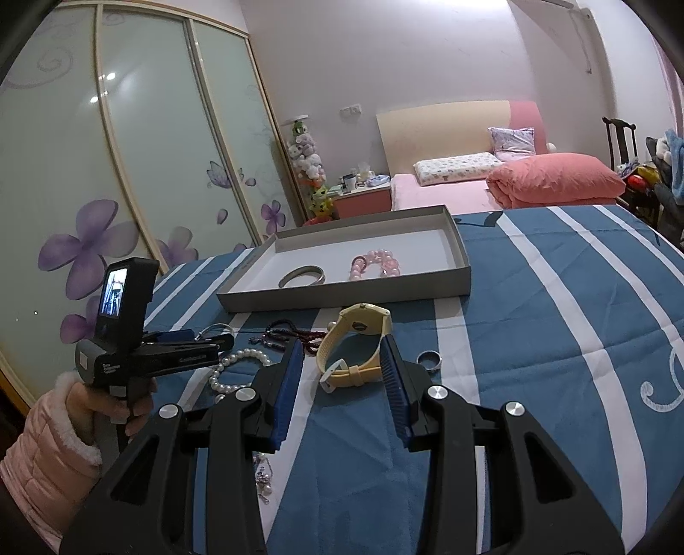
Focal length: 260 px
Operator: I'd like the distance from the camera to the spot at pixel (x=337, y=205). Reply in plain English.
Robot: The spot at pixel (x=337, y=205) is at a depth of 204 centimeters.
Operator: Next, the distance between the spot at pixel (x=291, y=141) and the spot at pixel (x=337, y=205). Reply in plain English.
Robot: The distance from the spot at pixel (x=291, y=141) to the spot at pixel (x=337, y=205) is 69 centimeters.
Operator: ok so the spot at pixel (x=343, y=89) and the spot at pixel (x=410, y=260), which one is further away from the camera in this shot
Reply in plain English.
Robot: Comparing the spot at pixel (x=410, y=260) and the spot at pixel (x=343, y=89), the more distant object is the spot at pixel (x=343, y=89).
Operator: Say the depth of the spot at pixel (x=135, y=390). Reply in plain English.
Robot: The spot at pixel (x=135, y=390) is at a depth of 16 centimeters.
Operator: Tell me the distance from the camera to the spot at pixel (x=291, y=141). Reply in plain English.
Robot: Along the camera's viewing axis, the spot at pixel (x=291, y=141) is 199 centimeters out.
